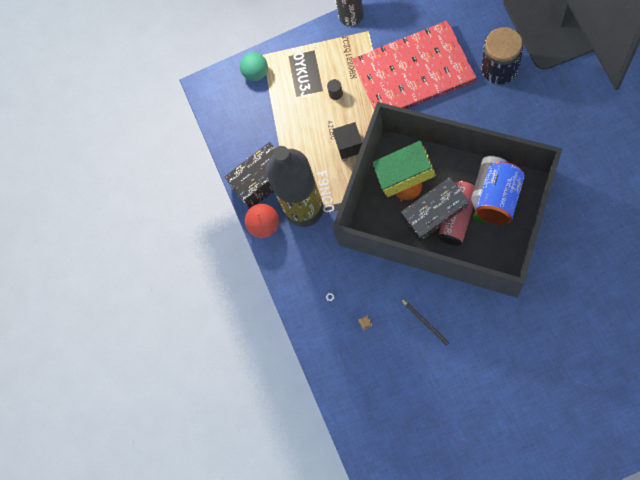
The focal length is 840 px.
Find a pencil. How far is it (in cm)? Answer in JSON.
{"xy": [425, 322], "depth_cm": 177.2}
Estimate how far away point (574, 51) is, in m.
1.918
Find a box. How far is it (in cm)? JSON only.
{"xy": [434, 209], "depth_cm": 172.6}
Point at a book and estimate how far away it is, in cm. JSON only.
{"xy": [415, 68], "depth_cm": 194.3}
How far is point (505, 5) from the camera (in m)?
1.976
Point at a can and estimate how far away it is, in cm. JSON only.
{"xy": [500, 193], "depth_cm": 167.5}
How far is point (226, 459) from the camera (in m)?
2.342
